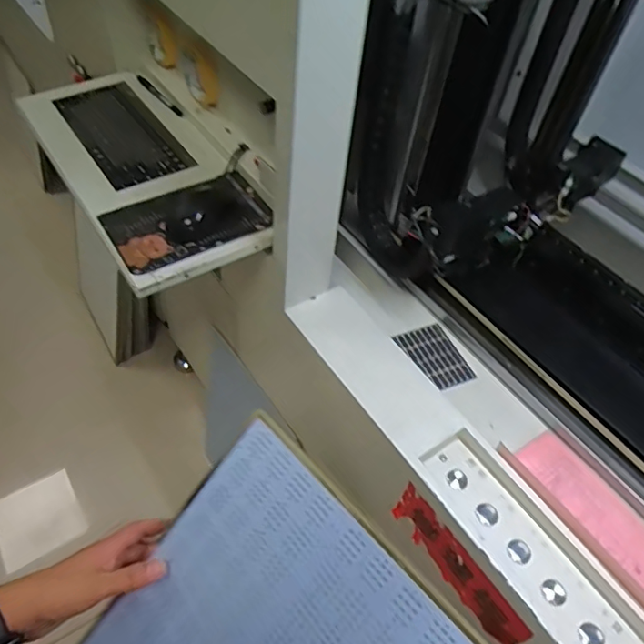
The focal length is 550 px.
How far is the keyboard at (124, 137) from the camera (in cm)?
83.8
